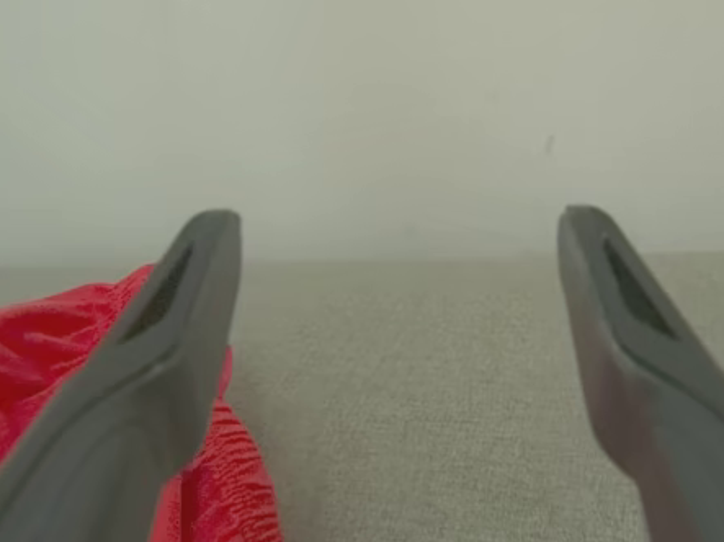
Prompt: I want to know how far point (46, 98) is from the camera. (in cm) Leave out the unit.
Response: 63.2

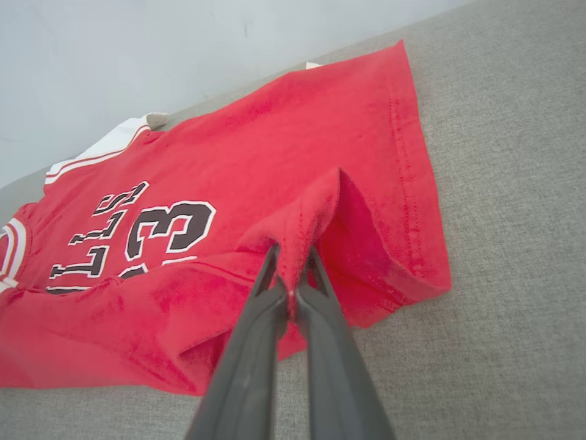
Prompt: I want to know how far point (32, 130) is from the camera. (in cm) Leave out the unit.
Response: 55.9

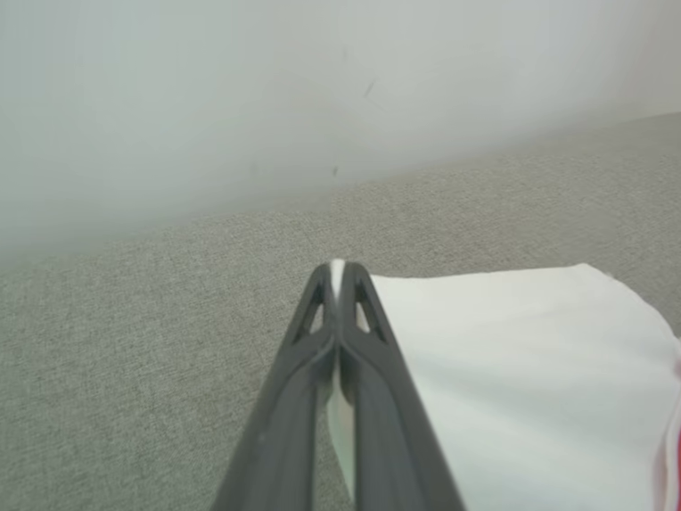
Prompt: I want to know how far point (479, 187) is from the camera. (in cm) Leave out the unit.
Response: 29.6

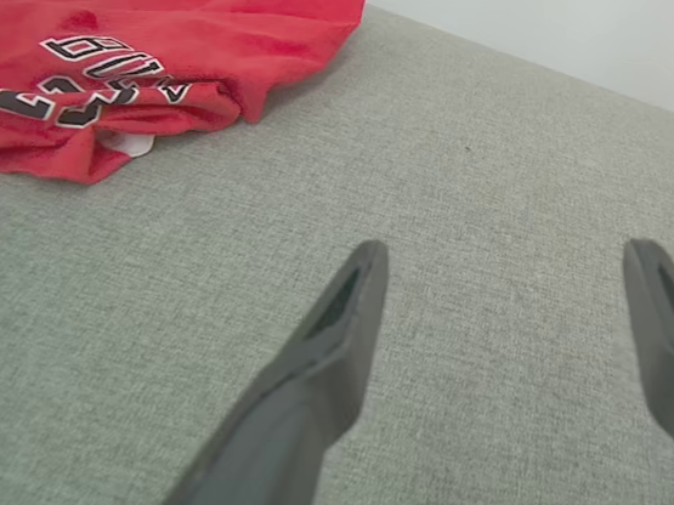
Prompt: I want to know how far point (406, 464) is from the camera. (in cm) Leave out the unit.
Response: 16.8

